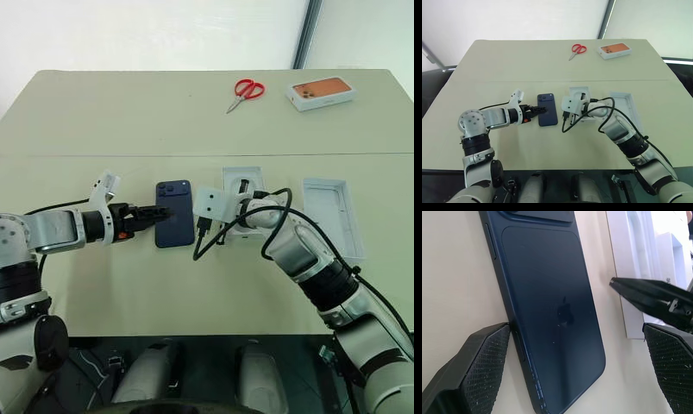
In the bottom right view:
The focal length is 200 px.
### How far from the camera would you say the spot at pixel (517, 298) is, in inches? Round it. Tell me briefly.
Approximately 4 inches.

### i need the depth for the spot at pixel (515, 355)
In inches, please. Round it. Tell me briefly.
Looks like 4 inches.

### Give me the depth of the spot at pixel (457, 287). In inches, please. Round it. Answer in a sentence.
I'd say 4 inches.

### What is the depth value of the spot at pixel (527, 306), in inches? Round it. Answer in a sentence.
It's 4 inches away.

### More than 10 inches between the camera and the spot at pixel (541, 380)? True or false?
false

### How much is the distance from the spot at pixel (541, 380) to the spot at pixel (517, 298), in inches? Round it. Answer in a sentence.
The distance is about 2 inches.

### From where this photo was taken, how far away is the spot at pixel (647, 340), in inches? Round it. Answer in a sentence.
It's 4 inches away.

